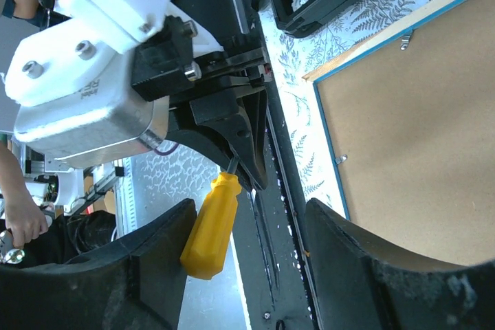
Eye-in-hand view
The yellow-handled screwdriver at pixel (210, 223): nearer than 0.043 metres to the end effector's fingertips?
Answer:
Yes.
